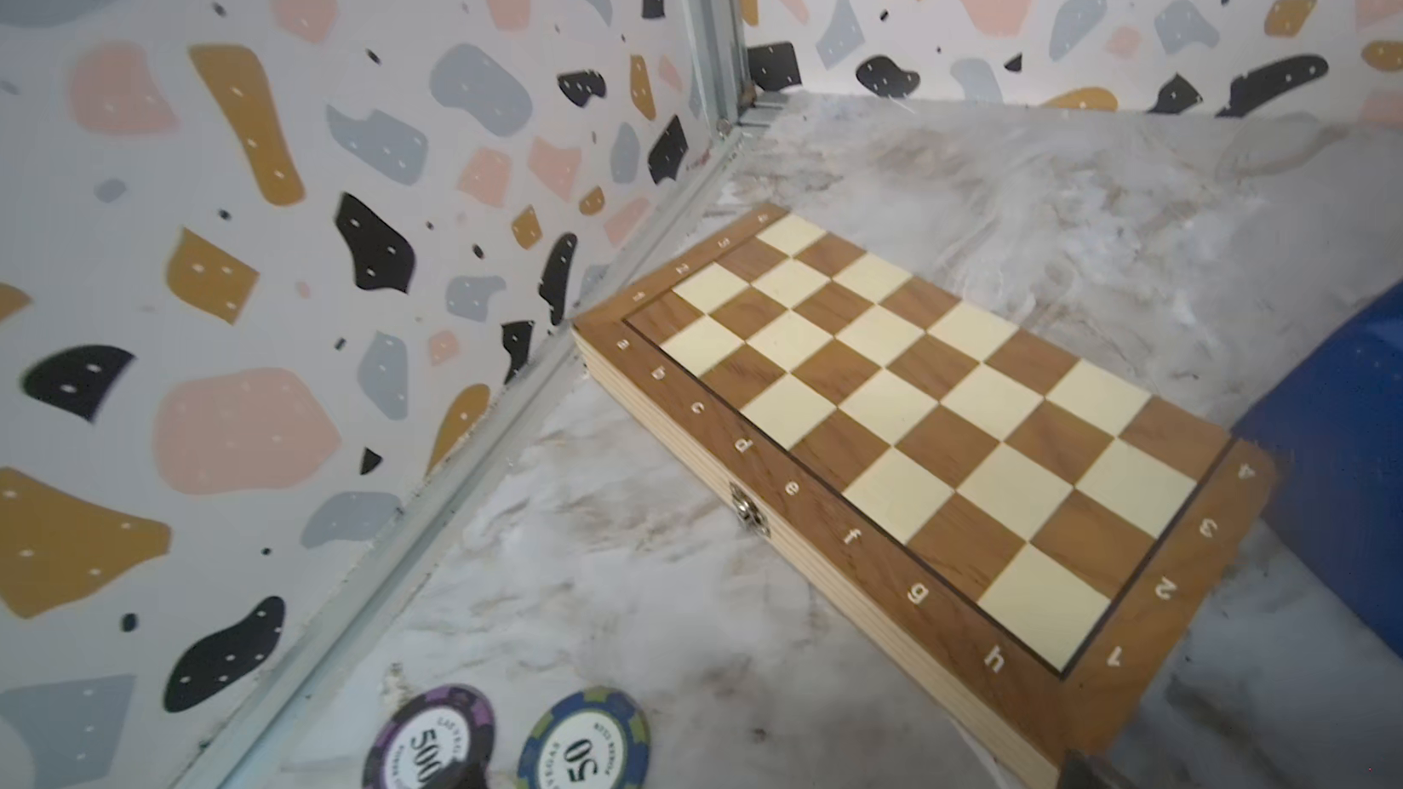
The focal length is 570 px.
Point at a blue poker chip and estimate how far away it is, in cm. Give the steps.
Location: (583, 762)
Opposite edges: (518, 764), (648, 764)
Size in pixels = 648 - 518 = 130 px
Actual size: about 4.1 cm
Depth = focal length * actual size / size in pixels = 570 * 4.1 / 130 = 18.0 cm
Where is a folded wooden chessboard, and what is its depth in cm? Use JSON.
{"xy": [924, 436], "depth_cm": 19.4}
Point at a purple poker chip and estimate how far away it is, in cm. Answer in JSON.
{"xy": [428, 749], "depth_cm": 18.1}
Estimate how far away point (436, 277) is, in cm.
29.9
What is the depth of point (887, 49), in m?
0.427
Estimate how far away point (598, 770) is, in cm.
17.2
